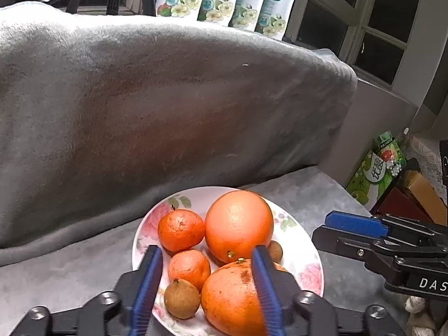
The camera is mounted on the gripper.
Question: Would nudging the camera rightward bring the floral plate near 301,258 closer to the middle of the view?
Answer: yes

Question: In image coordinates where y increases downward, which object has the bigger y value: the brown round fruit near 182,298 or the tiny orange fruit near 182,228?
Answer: the brown round fruit

